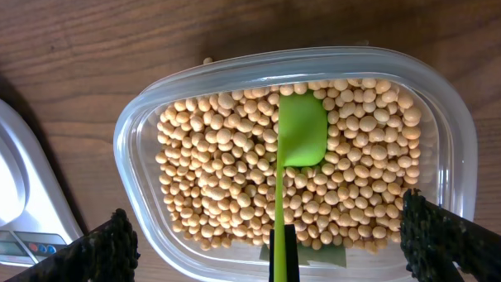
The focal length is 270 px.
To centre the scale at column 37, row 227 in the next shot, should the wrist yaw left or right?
left

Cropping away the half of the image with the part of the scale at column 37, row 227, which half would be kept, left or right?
right

